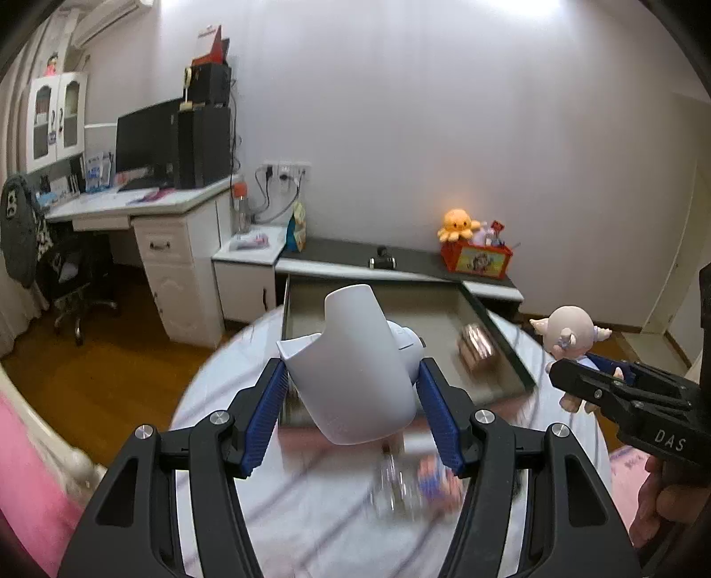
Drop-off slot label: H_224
camera to the low dark cabinet at <400, 260> distance pls
Looks like 1.292 m.
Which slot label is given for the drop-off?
The drop-off slot label is H_224.
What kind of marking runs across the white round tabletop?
Darker grey streaks, like marble veining
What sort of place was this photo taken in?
A room in a home
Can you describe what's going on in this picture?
A black gripper with blue pads holds a white, cup-like object above a table with an open box on it. Behind it are a white desk with a monitor and speakers, and a low cabinet with an orange plush toy near a red box. A hand and a small pale figure are visible at the right.
Estimate depth: the desk at <147, 208>.
0.813 m.
